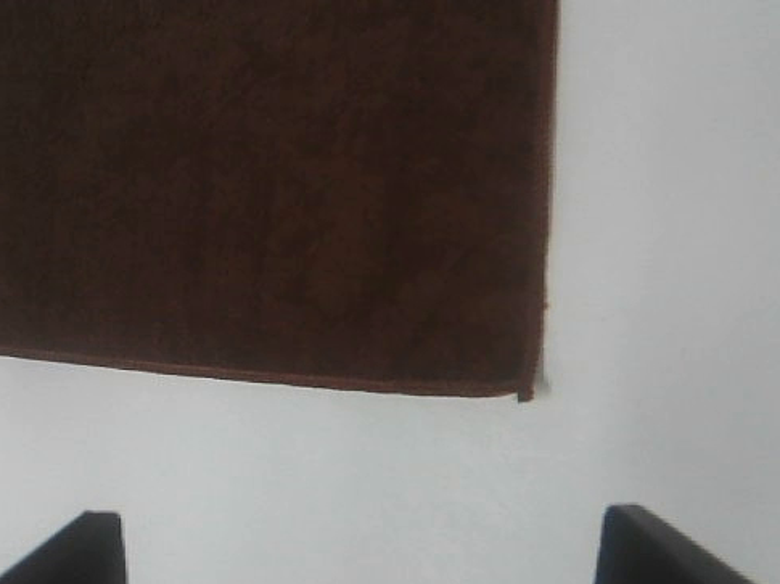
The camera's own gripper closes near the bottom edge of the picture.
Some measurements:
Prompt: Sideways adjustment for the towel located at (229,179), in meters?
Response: 0.048 left

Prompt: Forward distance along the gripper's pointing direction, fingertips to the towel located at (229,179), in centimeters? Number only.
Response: 23.4

